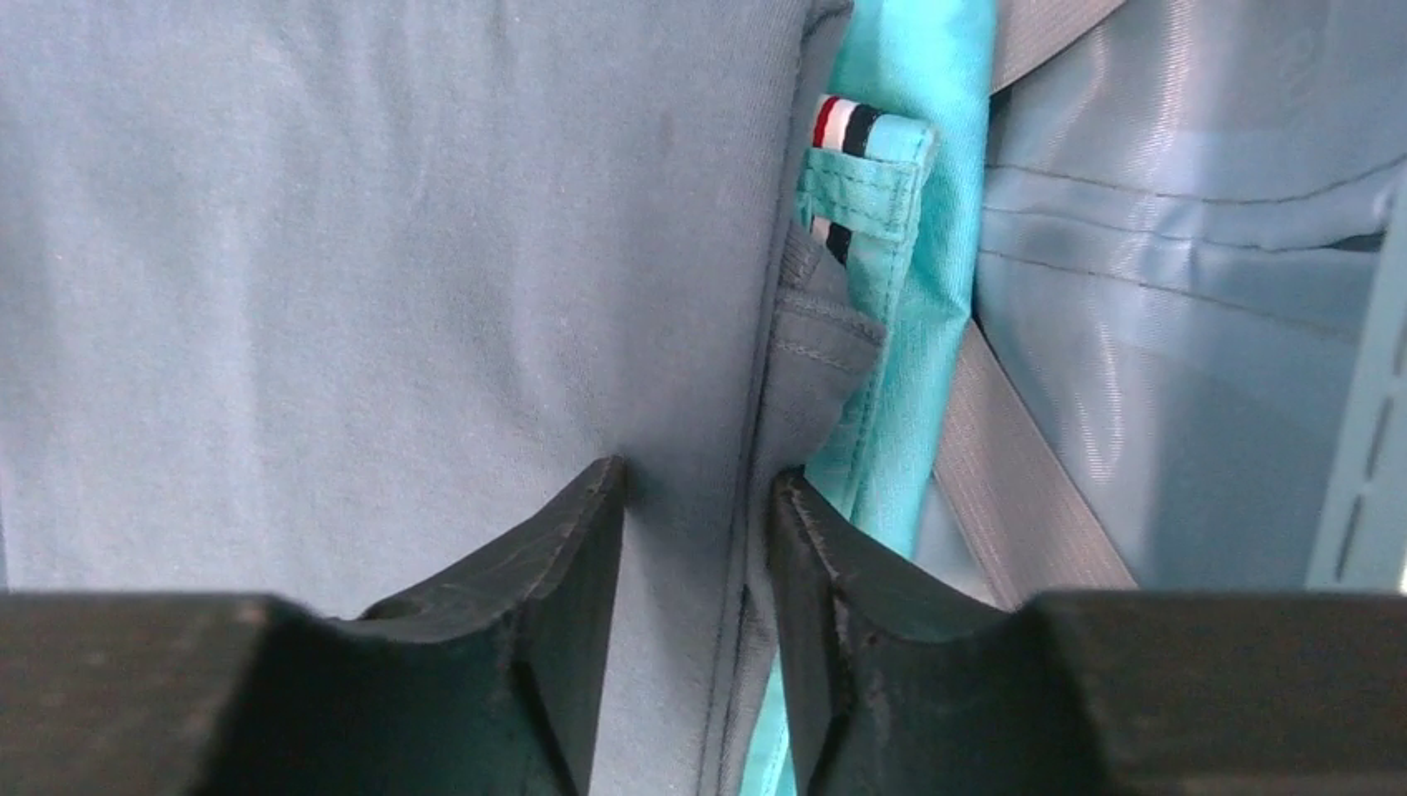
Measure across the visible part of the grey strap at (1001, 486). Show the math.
Physical size ≈ 2.2 cm
Opposite edges: (956, 514), (1053, 455)
Apparent size = √((1053 - 956)² + (514 - 455)²) = 114 px
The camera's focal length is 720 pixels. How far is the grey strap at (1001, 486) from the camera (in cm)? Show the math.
Distance = focal length · physical size / apparent size = 720 · 2.2 / 114 = 13.9 cm
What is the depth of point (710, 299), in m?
0.130
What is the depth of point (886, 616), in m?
0.071
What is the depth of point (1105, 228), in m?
0.132
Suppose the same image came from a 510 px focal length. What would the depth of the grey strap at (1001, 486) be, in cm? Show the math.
Distance = focal length · physical size / apparent size = 510 · 2.2 / 114 = 9.8 cm
